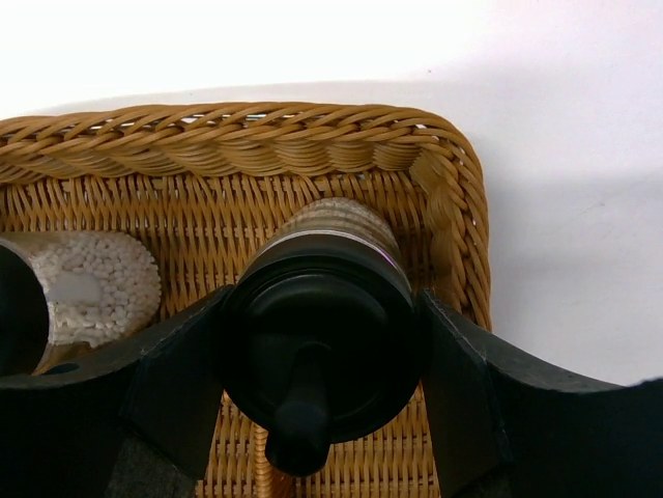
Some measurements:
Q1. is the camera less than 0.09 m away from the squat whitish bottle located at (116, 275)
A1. No

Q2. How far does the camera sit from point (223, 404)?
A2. Approx. 23.7 cm

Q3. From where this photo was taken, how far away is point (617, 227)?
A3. Approx. 23.2 cm

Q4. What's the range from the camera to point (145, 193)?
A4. Approx. 23.4 cm

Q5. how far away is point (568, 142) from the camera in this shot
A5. Approx. 23.2 cm

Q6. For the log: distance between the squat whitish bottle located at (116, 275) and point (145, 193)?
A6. Approx. 5.9 cm

